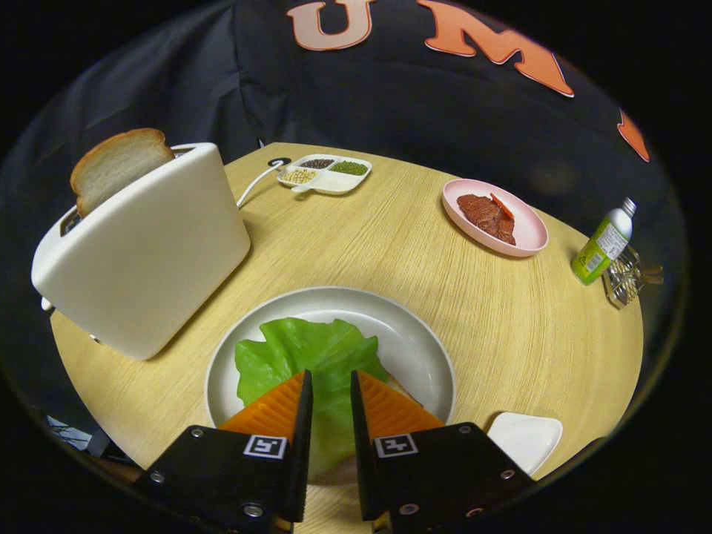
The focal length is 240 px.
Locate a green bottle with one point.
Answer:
[603, 243]

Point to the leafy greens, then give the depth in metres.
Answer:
[311, 356], 0.172 metres

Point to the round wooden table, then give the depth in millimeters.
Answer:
(370, 245), 313 millimeters

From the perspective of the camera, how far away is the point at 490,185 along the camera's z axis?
40.8 centimetres

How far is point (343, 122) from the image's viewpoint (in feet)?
2.116

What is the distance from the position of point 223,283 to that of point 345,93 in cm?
69.5

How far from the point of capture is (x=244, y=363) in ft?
0.529

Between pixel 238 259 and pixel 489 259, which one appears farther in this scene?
pixel 489 259

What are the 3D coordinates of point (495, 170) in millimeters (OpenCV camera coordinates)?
(360, -282, 498)

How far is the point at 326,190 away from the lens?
1.233 ft

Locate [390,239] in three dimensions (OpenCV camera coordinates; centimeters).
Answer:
(4.6, -4.3, 32.1)

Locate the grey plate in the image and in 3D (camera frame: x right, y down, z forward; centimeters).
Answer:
(426, 348), at (6.0, 7.8, 18.8)

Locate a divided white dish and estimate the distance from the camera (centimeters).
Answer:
[325, 174], 41.9 centimeters

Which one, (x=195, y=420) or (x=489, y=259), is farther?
(x=489, y=259)

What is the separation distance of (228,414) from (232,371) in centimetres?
4.3

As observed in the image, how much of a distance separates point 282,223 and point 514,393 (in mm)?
386

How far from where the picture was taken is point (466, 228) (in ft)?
1.049

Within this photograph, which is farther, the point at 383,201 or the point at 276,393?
the point at 383,201

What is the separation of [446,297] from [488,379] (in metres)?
0.115

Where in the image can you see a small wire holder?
(626, 278)

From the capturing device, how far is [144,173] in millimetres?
123

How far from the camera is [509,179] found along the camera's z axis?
1.610 feet

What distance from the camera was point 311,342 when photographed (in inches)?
7.21
